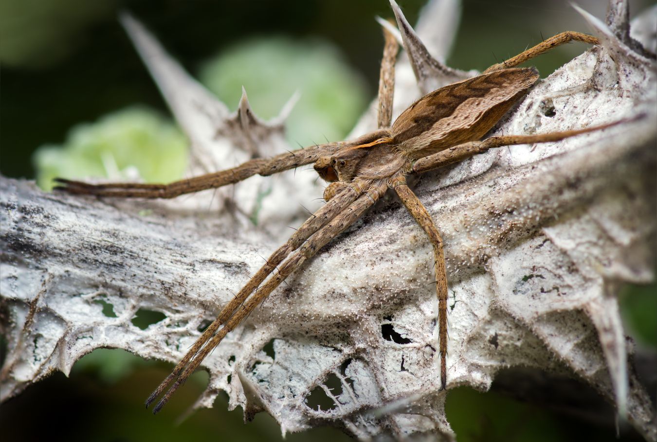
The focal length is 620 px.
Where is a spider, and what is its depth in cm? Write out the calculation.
Location: (362, 181)
Opposite edges: (146, 402), (595, 43)
Apparent span = √((595 − 146)² + (402 − 43)²) = 575 px
Physical span ≈ 3.5 cm
Depth = focal length × physical span / apparent span = 620 × 3.5 / 575 = 3.8 cm
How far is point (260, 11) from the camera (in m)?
0.055
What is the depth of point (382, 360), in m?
0.034
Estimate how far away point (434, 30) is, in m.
0.047
